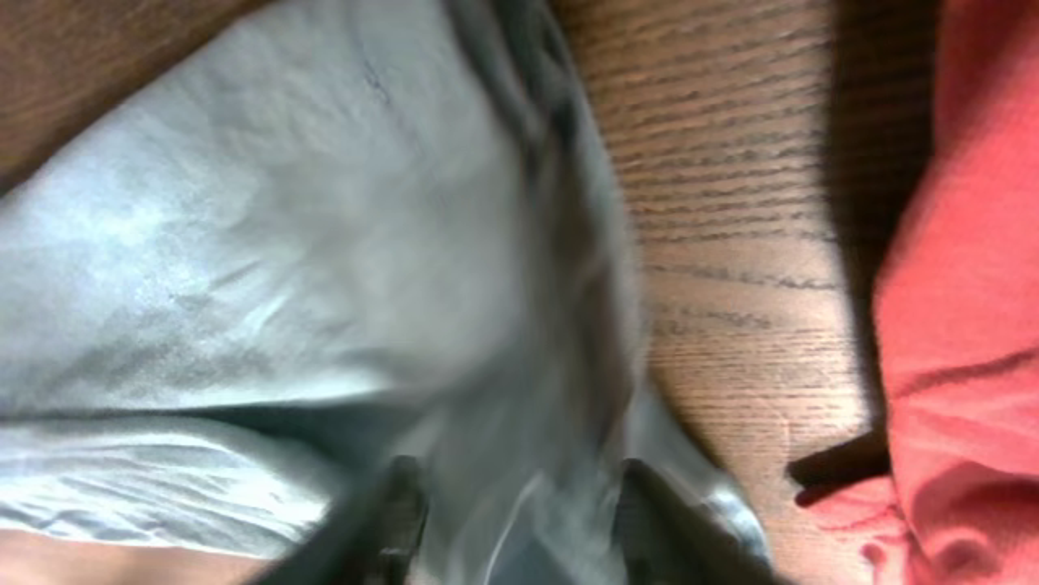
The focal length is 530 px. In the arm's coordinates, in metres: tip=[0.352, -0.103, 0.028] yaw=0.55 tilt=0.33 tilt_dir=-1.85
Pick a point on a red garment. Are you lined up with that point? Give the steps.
Red garment: at (944, 517)
Spot straight below the gripper: (549, 362)
Offset right in the picture ≈ 0.079 m
Offset up in the picture ≈ -0.010 m
Picture right, in the arm's axes = (cos(yaw), sin(yaw)) = (cos(0.55), sin(0.55)) = (0.853, 0.523)
Picture up, in the arm's axes = (-sin(yaw), cos(yaw)) = (-0.523, 0.853)
Move = offset right * picture right + offset up * picture up = 0.079 * (0.853, 0.523) + (-0.010) * (-0.523, 0.853) = (0.073, 0.033) m
Target = tip + move = (0.352, -0.103) + (0.073, 0.033) = (0.425, -0.070) m
Length of the move = sqrt(0.073^2 + 0.033^2) = 0.080 m
Lined up (within 0.02 m)? 0.080 >= 0.02, so no
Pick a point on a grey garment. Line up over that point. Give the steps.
Grey garment: at (319, 267)
Spot straight below the gripper: (549, 362)
Offset right in the picture ≈ -0.055 m
Offset up in the picture ≈ 0.016 m
Picture right, in the arm's axes = (cos(yaw), sin(yaw)) = (cos(0.55), sin(0.55)) = (0.853, 0.523)
Picture up, in the arm's axes = (-sin(yaw), cos(yaw)) = (-0.523, 0.853)
Move = offset right * picture right + offset up * picture up = -0.055 * (0.853, 0.523) + 0.016 * (-0.523, 0.853) = (-0.055, -0.015) m
Target = tip + move = (0.352, -0.103) + (-0.055, -0.015) = (0.297, -0.118) m
Length of the move = sqrt((-0.055)^2 + (-0.015)^2) = 0.057 m
Lined up before moving (within 0.02 m)? 0.057 >= 0.02, so no
